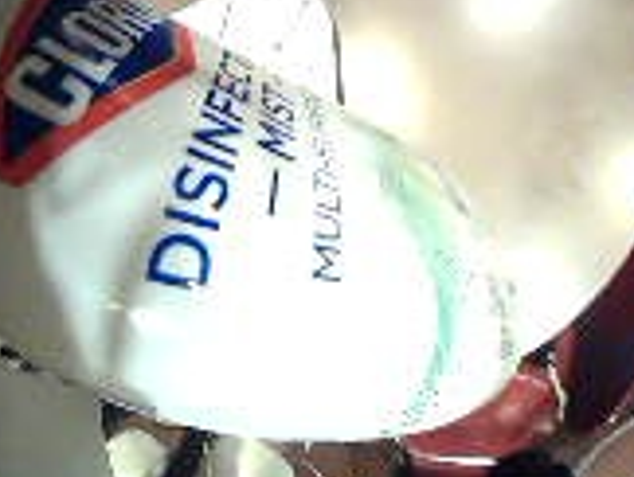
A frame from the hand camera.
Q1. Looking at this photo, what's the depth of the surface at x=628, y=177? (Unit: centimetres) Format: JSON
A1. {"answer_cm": 20.5}

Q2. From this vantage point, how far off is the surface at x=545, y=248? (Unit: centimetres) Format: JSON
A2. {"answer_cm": 25.8}

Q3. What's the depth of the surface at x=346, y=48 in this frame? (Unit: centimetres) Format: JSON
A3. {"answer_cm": 29.3}

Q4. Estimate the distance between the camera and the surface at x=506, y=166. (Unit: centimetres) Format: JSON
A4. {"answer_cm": 25.7}

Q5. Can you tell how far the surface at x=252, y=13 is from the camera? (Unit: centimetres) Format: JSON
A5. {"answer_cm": 29.5}

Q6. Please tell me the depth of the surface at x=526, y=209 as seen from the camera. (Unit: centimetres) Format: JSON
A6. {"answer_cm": 25.8}

